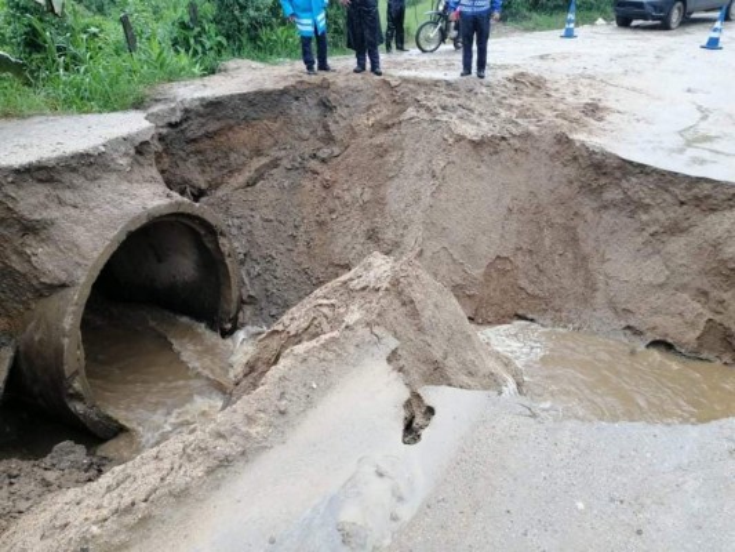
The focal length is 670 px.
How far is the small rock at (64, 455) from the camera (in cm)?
507.4
